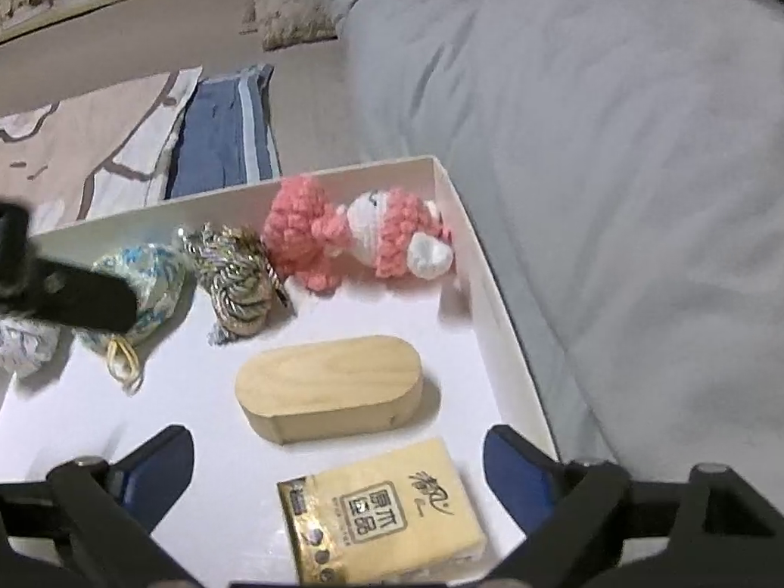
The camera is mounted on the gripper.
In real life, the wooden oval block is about 9.0 cm long.
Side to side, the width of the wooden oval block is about 4.9 cm.
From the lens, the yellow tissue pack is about 21.0 cm away.
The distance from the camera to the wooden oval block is 26.4 cm.
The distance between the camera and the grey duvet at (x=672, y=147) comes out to 20.4 cm.
